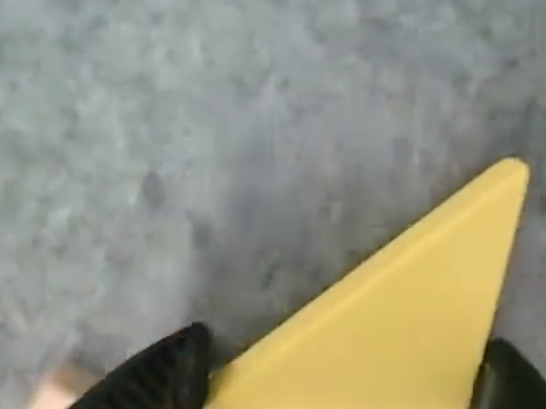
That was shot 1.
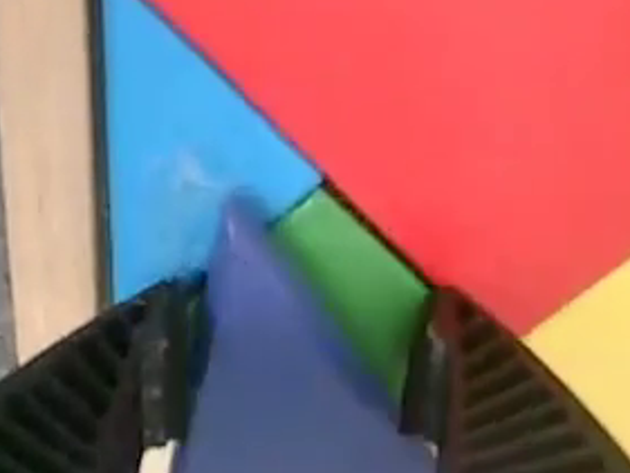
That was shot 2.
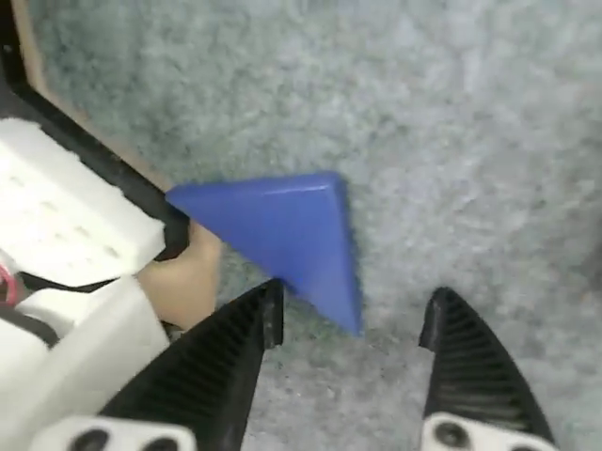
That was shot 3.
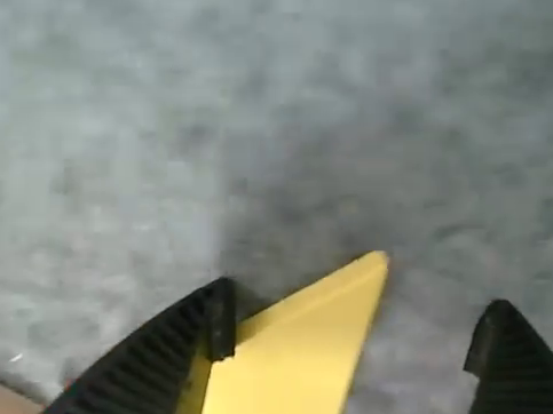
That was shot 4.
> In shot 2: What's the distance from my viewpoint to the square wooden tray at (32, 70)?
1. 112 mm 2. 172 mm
1
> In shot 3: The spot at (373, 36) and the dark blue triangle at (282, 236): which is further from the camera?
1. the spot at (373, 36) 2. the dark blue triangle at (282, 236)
2
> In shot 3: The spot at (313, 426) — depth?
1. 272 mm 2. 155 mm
2
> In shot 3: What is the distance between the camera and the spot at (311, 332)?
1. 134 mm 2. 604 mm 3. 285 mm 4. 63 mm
1
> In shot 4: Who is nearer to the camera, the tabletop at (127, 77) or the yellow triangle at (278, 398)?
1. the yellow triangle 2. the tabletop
2
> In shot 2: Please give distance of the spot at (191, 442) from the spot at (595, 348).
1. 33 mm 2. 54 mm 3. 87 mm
2
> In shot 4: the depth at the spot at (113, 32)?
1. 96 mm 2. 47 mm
1
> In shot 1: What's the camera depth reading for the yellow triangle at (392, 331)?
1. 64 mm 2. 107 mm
2
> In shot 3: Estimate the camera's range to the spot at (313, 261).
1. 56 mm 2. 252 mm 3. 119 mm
3
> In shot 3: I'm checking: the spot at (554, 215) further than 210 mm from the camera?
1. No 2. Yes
1
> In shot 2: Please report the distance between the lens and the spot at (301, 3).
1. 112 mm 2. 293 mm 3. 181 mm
1
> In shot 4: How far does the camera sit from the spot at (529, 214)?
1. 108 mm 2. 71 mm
1
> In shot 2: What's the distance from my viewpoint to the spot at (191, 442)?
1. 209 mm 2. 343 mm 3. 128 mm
3
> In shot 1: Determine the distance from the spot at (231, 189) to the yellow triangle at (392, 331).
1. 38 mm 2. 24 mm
1
